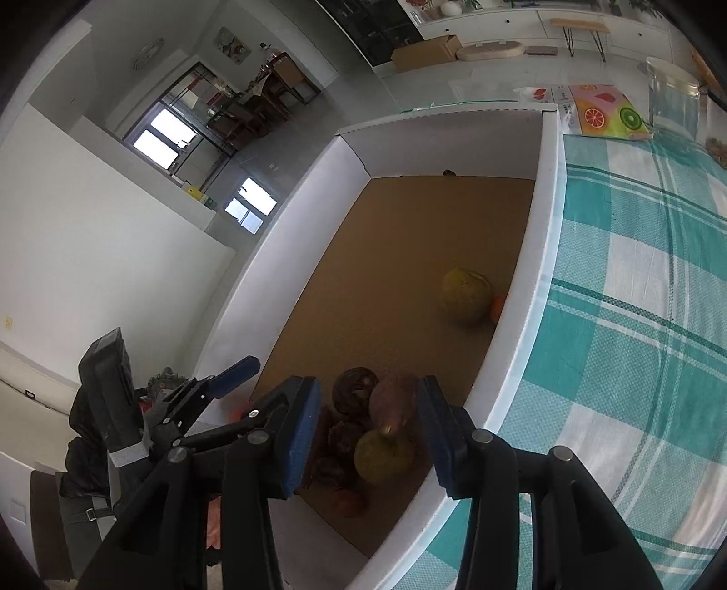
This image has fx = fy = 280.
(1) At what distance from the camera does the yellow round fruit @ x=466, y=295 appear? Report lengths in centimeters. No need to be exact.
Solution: Around 23 centimeters.
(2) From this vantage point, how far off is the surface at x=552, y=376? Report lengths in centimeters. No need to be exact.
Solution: It's roughly 20 centimeters from the lens.
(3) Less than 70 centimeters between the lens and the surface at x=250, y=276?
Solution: Yes
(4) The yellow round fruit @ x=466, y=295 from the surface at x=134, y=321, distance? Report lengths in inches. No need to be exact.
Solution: I get 80 inches.
